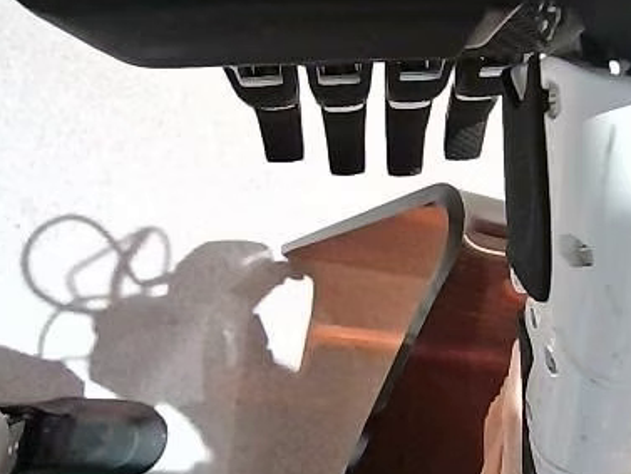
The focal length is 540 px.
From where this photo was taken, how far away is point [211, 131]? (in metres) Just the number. 0.582
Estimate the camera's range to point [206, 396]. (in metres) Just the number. 0.513
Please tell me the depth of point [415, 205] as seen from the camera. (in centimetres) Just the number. 27.3
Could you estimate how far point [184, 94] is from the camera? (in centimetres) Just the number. 58.3
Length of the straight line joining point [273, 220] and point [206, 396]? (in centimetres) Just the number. 18.2
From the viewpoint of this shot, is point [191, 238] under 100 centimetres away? Yes.
